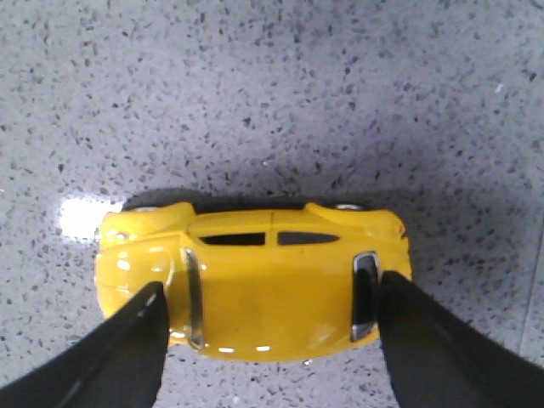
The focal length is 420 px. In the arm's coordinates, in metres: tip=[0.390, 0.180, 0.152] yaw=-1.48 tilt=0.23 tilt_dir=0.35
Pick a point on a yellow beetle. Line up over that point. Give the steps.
Yellow beetle: pixel (267, 285)
Where the gripper would land: (280, 308)
Offset right in the picture ≈ -0.003 m
Offset up in the picture ≈ 0.006 m
Picture right, in the arm's axes = (cos(yaw), sin(yaw)) = (cos(-1.48), sin(-1.48)) = (0.091, -0.996)
Picture up, in the arm's axes = (-sin(yaw), cos(yaw)) = (0.996, 0.091)
Move = offset right * picture right + offset up * picture up = -0.003 * (0.091, -0.996) + 0.006 * (0.996, 0.091) = (0.006, 0.004) m
Goal = tip + move = (0.390, 0.180) + (0.006, 0.004) = (0.396, 0.184) m
Length of the move = sqrt(0.006^2 + 0.004^2) = 0.007 m
Lined up before moving (within 0.02 m)? 0.007 < 0.02, so yes
